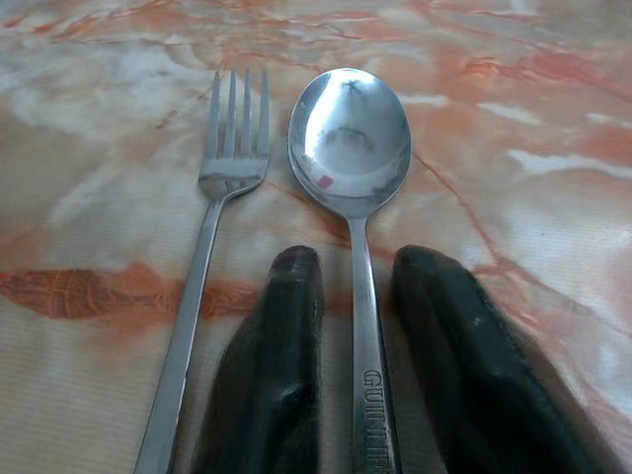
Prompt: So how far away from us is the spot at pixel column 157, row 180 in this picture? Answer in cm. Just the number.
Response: 13.6

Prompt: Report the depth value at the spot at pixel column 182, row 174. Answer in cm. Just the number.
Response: 13.7

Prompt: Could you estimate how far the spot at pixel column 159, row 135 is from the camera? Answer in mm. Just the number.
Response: 151

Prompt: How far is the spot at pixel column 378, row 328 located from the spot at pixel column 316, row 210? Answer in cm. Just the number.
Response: 4.3

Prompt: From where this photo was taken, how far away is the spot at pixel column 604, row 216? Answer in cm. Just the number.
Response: 11.7

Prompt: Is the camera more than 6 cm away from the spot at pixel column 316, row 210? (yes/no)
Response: yes

